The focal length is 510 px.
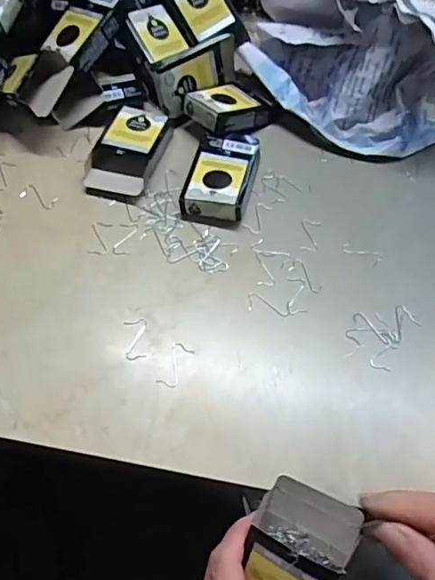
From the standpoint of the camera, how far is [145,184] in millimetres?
466

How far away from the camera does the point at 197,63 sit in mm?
504

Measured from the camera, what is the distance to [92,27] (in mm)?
501

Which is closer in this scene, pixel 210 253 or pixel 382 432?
pixel 382 432

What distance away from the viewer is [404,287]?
42.1 cm

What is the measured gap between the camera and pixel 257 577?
0.290 m

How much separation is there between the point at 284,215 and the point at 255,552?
0.937ft

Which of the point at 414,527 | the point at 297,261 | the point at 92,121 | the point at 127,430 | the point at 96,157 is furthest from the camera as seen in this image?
the point at 92,121

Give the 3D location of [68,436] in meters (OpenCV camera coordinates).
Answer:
(-0.103, 0.101, 0.351)

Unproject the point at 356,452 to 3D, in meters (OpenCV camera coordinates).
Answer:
(0.097, 0.114, 0.348)

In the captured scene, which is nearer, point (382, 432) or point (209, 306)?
point (382, 432)

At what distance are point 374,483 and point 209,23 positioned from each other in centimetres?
47.0

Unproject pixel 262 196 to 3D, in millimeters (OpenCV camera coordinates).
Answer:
(43, -87, 478)

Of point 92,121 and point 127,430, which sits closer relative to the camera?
point 127,430

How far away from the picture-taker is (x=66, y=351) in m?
0.385

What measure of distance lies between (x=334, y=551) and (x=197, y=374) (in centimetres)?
15.1

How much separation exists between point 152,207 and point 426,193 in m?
0.259

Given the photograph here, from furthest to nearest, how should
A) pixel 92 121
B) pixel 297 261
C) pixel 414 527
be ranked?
1. pixel 92 121
2. pixel 297 261
3. pixel 414 527

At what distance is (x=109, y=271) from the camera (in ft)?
1.405

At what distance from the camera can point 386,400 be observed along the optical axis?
1.214 ft

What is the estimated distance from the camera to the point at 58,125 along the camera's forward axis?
52.7 centimetres

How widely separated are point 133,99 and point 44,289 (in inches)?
9.23

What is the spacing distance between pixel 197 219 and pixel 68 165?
0.139 meters
